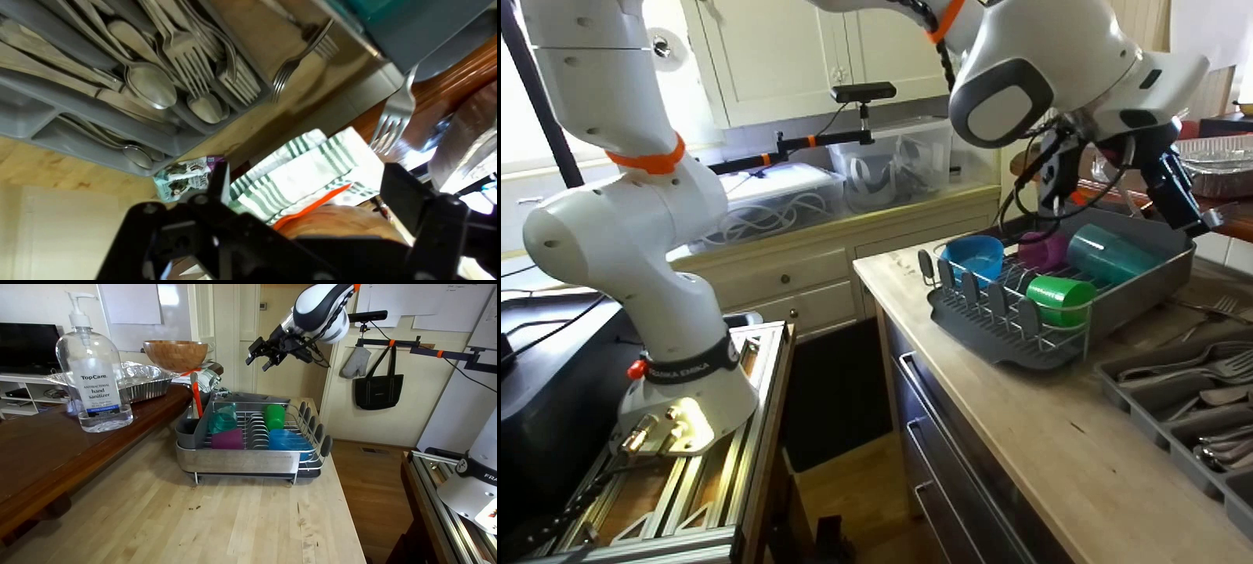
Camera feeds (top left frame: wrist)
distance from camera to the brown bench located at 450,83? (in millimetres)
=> 343 mm
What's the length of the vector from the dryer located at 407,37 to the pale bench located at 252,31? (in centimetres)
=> 18.1 cm
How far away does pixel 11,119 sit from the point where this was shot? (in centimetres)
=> 31.6 cm
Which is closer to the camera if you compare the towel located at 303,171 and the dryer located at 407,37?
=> The dryer
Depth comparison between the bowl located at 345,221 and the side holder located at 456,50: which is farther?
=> The bowl
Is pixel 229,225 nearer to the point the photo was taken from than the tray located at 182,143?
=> Yes
